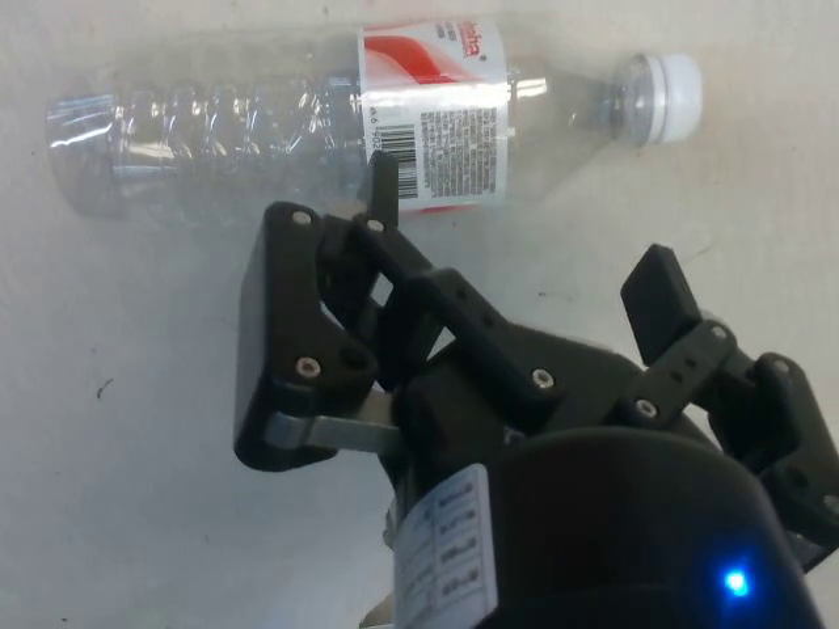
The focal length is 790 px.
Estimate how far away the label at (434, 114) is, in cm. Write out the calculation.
True size ≈ 4.8 cm
Edges: (363, 120), (508, 109)
Size in pixels = √((508 − 363)² + (120 − 109)²) = 145 px
Depth = focal length × true size ÷ size in pixels = 790 × 4.8 ÷ 145 = 26.2 cm
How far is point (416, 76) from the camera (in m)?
0.262
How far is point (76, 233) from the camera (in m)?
0.352
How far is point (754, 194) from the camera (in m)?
0.361
